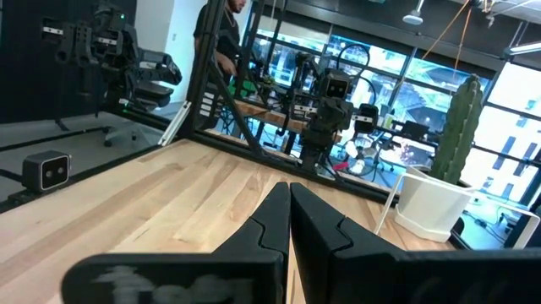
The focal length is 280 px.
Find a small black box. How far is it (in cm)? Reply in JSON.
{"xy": [47, 165], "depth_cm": 36.8}
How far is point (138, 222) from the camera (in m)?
0.384
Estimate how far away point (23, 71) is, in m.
2.376
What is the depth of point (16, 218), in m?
0.325
